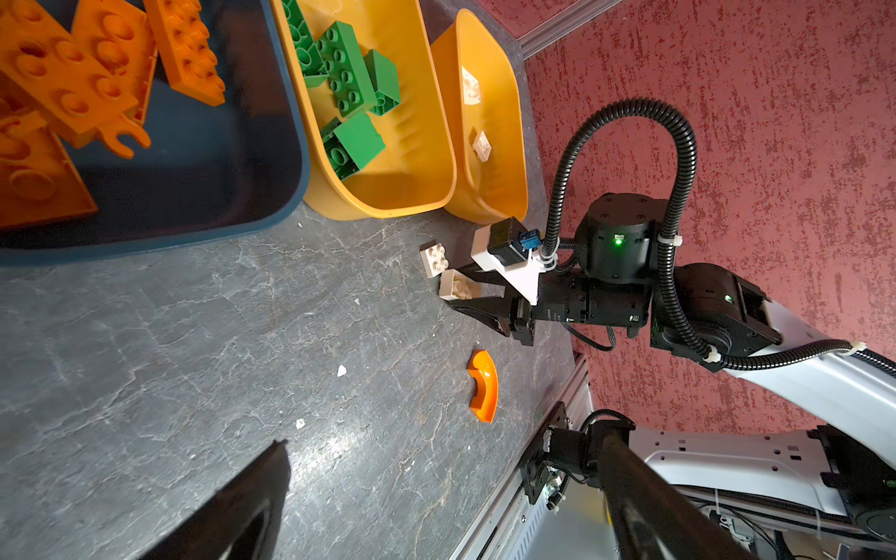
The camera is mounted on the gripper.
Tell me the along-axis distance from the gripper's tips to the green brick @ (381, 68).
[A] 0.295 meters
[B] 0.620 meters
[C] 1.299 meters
A
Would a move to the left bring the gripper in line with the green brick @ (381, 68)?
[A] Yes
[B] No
A
